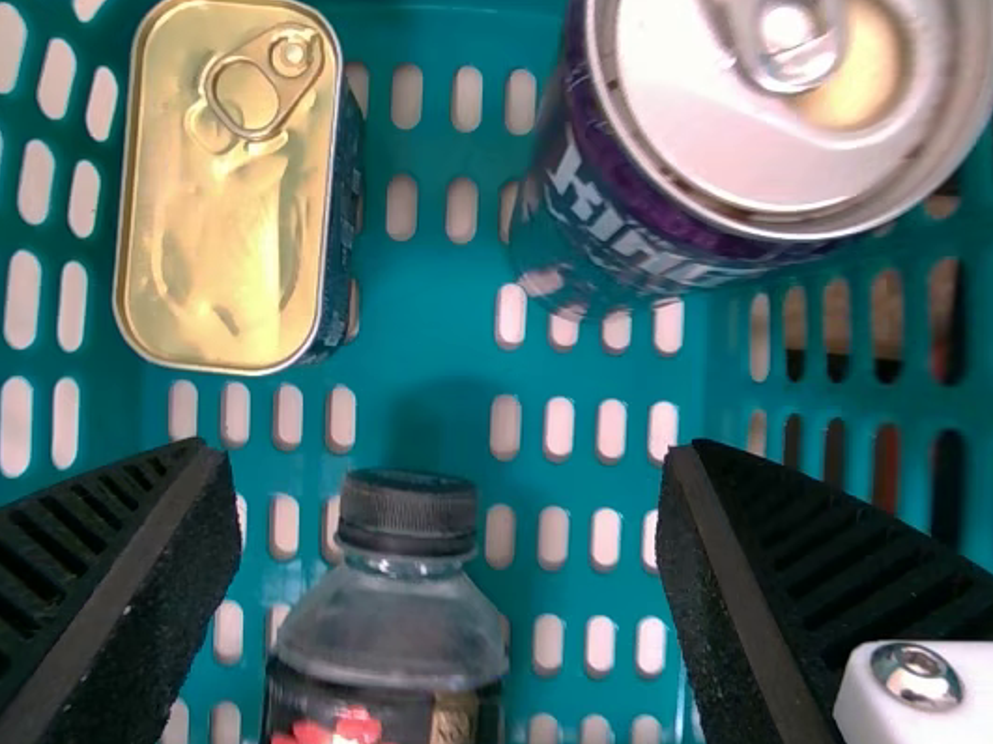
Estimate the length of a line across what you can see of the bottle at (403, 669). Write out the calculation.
True span ≈ 6.2 cm
Endpoints: (269, 656), (503, 680)
Span in pixels = √((503 − 269)² + (680 − 656)²) = 235 px
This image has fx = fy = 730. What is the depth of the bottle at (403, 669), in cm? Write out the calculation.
Distance from the camera = focal length × true span ÷ span in pixels = 730 × 6.2 ÷ 235 = 19.3 cm
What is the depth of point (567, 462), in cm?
25.1
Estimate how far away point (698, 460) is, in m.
0.112
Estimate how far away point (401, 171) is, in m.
0.246
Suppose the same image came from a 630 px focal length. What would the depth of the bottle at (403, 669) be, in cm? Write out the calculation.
Distance from the camera = focal length × true span ÷ span in pixels = 630 × 6.2 ÷ 235 = 16.6 cm
